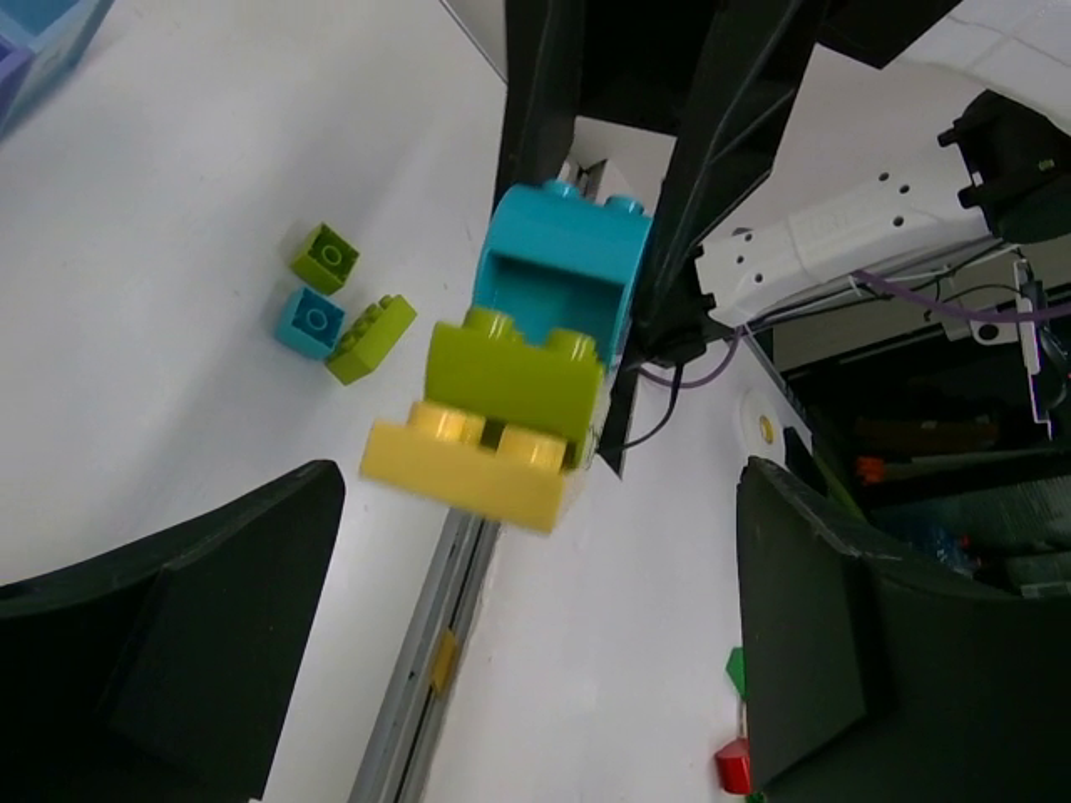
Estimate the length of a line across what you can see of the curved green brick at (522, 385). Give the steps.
True span ≈ 3.1 cm
Endpoints: (429, 361), (594, 405)
Span in pixels = sqrt((594 - 429)^2 + (405 - 361)^2) = 171 px
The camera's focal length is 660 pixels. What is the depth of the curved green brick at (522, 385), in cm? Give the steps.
Distance = focal length * true span / span in pixels = 660 * 3.1 / 171 = 12.0 cm
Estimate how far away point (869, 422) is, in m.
3.993
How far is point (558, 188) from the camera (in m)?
0.151
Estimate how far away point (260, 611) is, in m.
0.110
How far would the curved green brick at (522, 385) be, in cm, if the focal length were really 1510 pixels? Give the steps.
Distance = focal length * true span / span in pixels = 1510 * 3.1 / 171 = 27.4 cm
